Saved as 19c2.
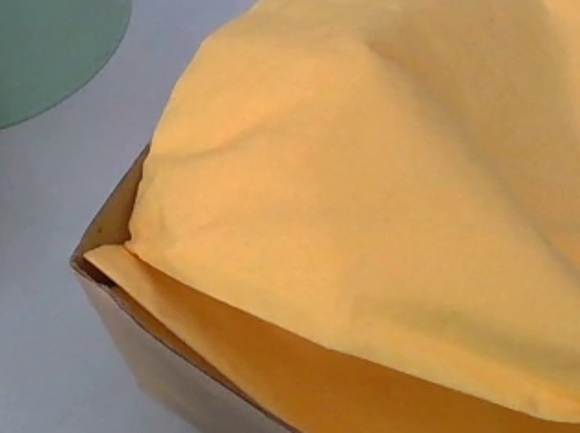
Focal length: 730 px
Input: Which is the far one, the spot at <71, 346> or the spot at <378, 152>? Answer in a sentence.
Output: Of the two, the spot at <71, 346> and the spot at <378, 152>, the farther is the spot at <71, 346>.
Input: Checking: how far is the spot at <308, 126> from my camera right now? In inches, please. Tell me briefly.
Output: The depth of the spot at <308, 126> is 5.1 inches.
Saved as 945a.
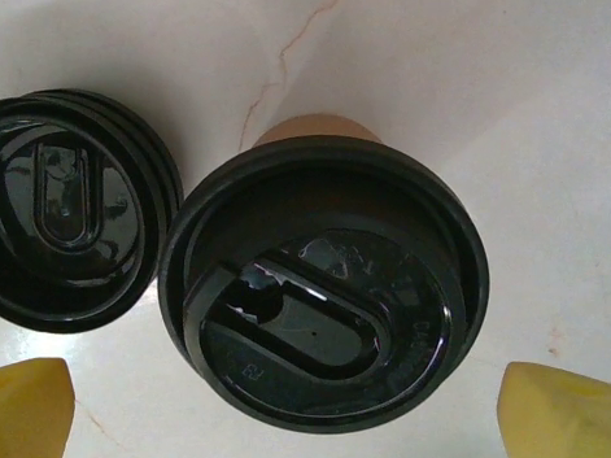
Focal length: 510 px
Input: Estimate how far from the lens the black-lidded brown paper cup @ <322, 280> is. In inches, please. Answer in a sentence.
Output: The scene depth at the black-lidded brown paper cup @ <322, 280> is 4.7 inches.
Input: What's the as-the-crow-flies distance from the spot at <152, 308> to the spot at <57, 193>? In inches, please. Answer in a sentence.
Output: In the real scene, the spot at <152, 308> and the spot at <57, 193> are separated by 3.2 inches, point to point.
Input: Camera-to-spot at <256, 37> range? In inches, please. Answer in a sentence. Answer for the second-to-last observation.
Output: The distance from the camera to the spot at <256, 37> is 5.7 inches.
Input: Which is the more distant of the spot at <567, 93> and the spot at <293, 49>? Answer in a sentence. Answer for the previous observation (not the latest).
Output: Of the spot at <567, 93> and the spot at <293, 49>, the camera is farther from the spot at <567, 93>.
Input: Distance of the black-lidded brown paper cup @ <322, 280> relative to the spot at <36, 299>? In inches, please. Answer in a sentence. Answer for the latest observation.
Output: distance from the spot at <36, 299> to the black-lidded brown paper cup @ <322, 280> is roughly 5.4 inches
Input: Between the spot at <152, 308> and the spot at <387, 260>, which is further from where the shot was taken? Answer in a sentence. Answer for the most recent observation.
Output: Given the spot at <387, 260> and the spot at <152, 308>, the farther one from the lens is the spot at <152, 308>.
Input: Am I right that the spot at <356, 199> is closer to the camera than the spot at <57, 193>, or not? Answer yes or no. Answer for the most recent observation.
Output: yes
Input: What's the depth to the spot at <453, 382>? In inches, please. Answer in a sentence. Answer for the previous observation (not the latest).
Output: From where the picture was taken, the spot at <453, 382> is about 4.2 inches away.
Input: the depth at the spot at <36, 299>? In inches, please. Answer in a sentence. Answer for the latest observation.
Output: The estimated depth of the spot at <36, 299> from the camera is 7.8 inches.
